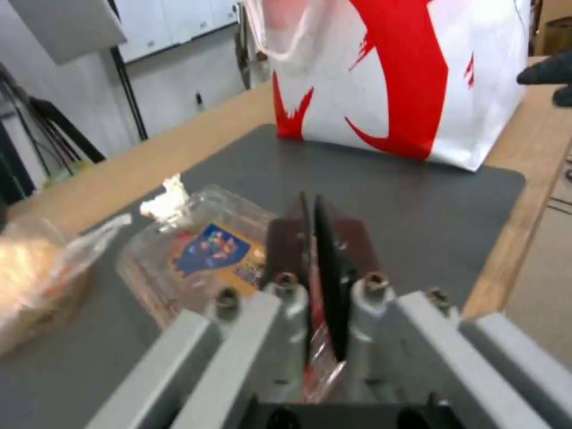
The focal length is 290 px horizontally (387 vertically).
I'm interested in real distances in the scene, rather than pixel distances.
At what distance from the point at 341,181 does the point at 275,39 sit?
5.44 inches

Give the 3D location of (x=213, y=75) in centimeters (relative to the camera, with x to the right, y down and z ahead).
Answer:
(-77.2, -112.4, 312.7)

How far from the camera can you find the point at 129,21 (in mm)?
2416

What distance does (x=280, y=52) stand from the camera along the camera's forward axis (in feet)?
1.025

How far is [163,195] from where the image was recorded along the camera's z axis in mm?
342

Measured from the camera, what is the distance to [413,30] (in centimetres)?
24.5

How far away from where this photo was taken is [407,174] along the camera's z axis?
307 millimetres

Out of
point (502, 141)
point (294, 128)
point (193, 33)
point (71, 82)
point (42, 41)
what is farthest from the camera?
point (193, 33)

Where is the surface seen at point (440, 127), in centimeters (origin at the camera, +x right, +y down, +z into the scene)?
(14.9, -6.3, 27.7)

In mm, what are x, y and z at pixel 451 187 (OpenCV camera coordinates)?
(158, -19, 274)

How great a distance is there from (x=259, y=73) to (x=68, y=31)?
1.088m

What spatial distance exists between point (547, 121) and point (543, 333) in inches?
32.78

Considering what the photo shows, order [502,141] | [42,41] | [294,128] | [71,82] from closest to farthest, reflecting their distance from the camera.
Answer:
[502,141]
[294,128]
[42,41]
[71,82]

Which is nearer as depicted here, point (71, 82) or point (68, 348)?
point (68, 348)

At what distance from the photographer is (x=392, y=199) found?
0.282m

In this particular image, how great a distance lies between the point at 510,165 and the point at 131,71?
2927 mm

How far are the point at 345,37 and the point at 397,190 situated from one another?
125mm

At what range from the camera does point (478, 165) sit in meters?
0.282

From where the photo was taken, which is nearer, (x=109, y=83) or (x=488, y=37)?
(x=488, y=37)

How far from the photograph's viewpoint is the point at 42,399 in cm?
20.3

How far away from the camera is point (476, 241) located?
0.219m

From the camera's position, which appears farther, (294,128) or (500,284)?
(294,128)

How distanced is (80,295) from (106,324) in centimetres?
5.7
